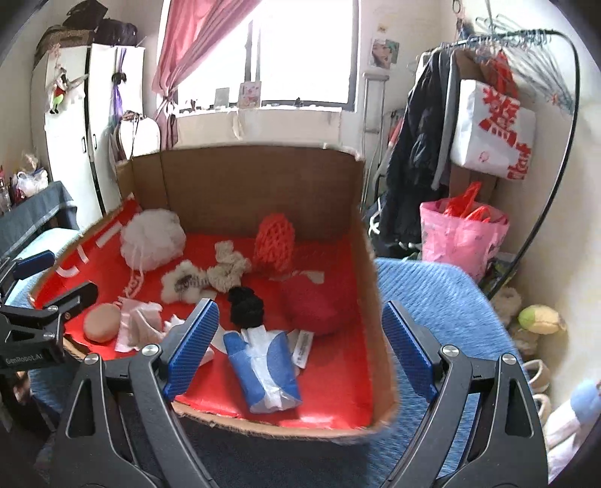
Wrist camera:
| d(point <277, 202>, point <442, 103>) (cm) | 82.4 |
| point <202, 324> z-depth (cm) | 8.9 |
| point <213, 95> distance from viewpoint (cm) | 158.8 |
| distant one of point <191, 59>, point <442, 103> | point <191, 59> |
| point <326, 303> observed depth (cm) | 20.6 |
